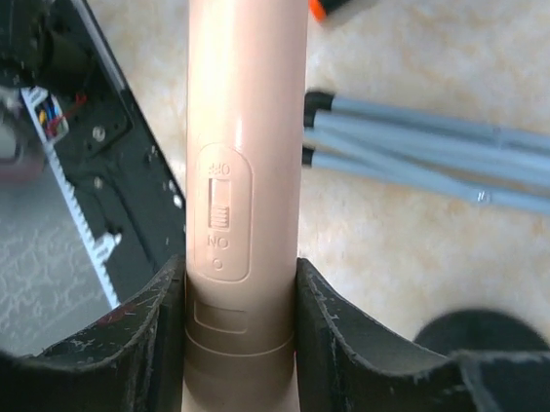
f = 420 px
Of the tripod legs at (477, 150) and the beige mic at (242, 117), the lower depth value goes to the beige mic.
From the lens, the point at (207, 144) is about 11 centimetres away.
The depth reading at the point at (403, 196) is 36 centimetres.
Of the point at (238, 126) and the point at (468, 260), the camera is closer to the point at (238, 126).
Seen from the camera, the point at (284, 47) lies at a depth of 11 centimetres.
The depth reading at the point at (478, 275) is 34 centimetres.
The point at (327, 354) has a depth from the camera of 8 centimetres.
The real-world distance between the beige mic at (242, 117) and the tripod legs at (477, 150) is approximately 24 centimetres.
